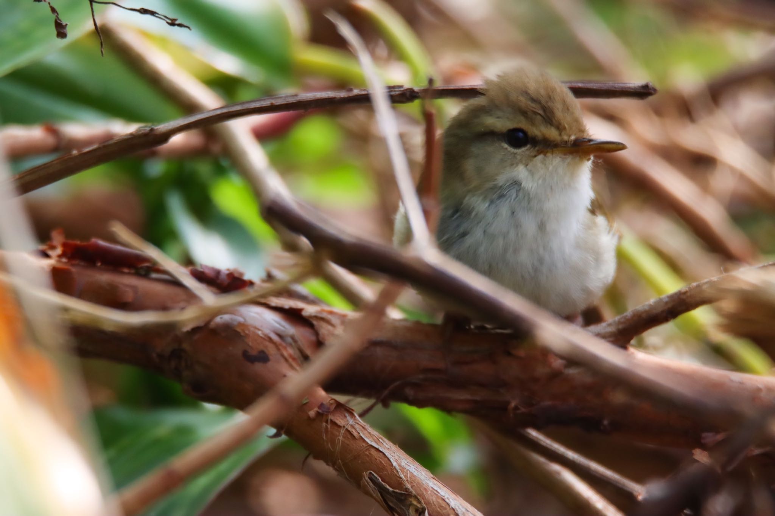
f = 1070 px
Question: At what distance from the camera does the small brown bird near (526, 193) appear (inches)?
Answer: 10.7 in

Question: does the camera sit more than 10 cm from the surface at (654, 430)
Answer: yep

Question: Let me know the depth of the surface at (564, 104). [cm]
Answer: 27.6 cm

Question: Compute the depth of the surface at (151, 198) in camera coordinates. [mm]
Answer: 320 mm

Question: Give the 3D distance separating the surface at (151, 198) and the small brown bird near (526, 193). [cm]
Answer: 11.6 cm

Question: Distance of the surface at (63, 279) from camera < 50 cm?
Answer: yep

